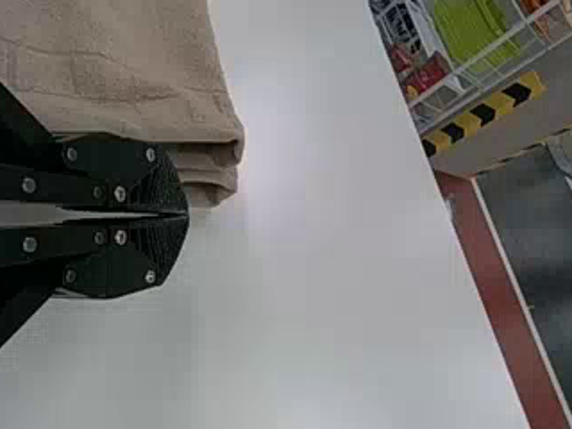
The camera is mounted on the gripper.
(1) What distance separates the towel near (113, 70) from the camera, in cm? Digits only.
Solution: 24.0
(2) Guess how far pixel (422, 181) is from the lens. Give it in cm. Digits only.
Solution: 50.2
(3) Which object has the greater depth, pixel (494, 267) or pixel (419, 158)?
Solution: pixel (494, 267)
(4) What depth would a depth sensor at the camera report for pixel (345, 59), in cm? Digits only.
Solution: 50.7
